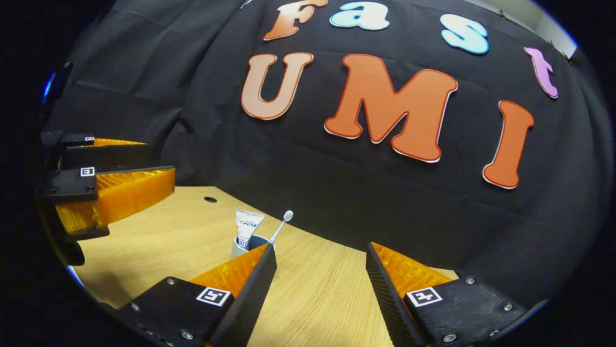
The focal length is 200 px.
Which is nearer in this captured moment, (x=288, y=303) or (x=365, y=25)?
(x=288, y=303)

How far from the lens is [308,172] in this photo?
0.62m

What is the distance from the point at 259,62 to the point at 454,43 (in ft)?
2.37

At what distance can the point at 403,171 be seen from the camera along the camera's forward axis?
1.607 feet

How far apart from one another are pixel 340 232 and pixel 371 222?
10.7 cm

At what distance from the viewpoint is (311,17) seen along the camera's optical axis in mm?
532

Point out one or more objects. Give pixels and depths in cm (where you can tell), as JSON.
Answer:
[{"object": "table", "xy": [171, 237], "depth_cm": 40.1}, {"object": "toothpaste tube", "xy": [246, 225]}]

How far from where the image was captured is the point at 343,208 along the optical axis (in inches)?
22.94

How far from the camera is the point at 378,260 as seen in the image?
10.8 centimetres

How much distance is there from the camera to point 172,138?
684 mm

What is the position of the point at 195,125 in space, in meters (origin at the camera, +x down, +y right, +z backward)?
(-0.216, -0.470, -0.695)

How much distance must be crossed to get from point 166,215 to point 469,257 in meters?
0.98

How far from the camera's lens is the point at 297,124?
2.006 ft

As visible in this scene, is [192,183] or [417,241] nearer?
[417,241]

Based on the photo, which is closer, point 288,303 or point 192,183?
point 288,303

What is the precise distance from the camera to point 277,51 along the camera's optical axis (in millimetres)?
613

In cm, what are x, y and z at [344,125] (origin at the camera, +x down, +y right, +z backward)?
(-15.6, 10.4, -54.2)

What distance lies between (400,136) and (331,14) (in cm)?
58.4
